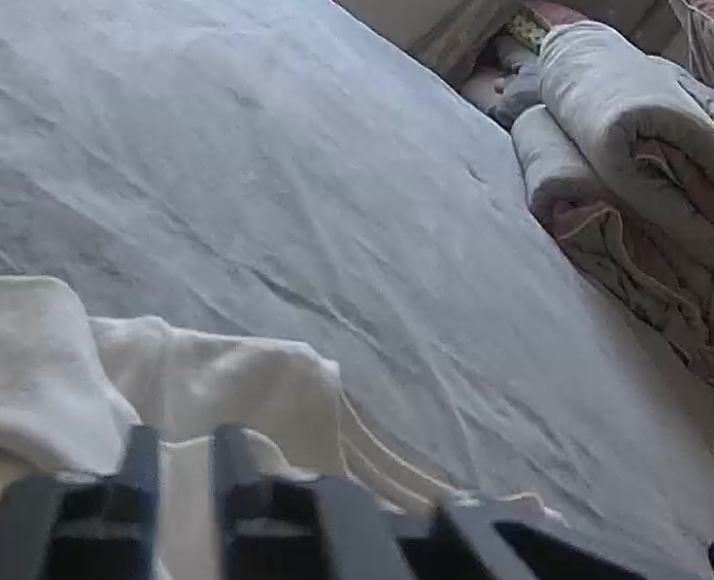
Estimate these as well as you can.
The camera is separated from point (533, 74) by 1652 mm.
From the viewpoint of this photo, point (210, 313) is 316 mm away.
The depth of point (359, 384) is 360 mm.
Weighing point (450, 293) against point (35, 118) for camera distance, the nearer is point (35, 118).
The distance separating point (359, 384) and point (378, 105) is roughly 527 mm.
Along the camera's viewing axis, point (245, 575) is 101 mm out.
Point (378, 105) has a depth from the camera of 827 mm.
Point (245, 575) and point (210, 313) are 222 mm apart.
